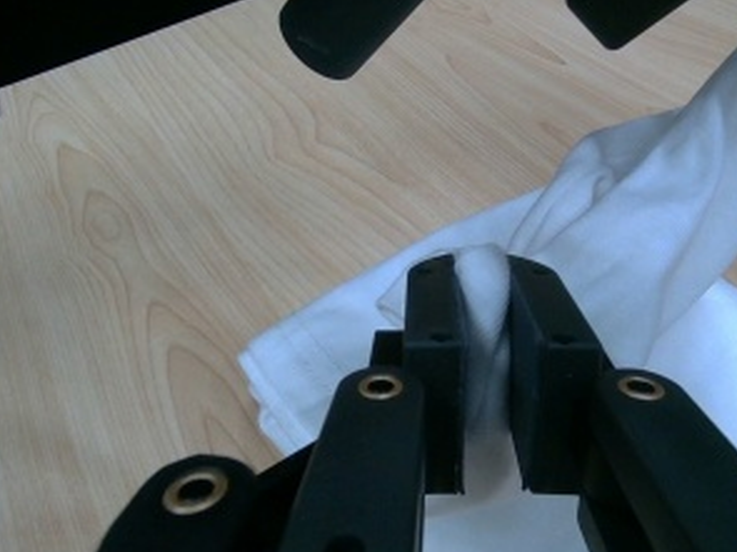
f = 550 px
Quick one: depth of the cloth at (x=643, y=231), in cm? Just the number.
11.6
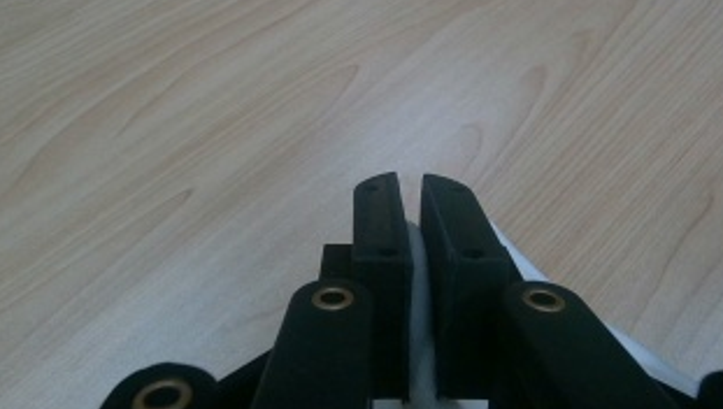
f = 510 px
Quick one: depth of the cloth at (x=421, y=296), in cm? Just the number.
8.8
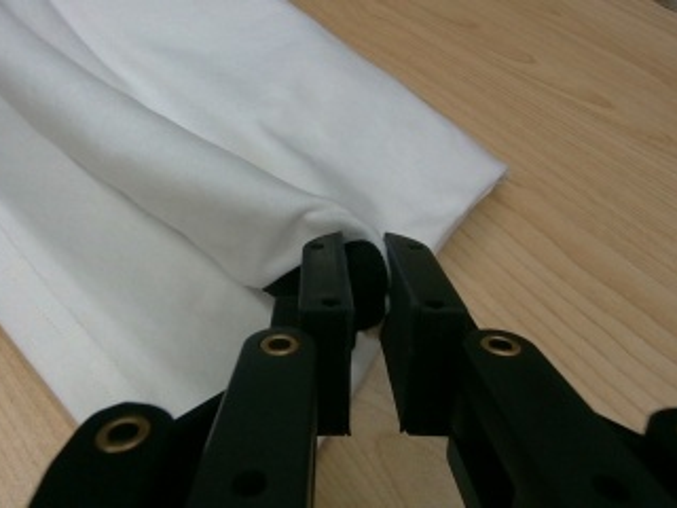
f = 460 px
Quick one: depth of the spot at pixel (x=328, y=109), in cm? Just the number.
20.3
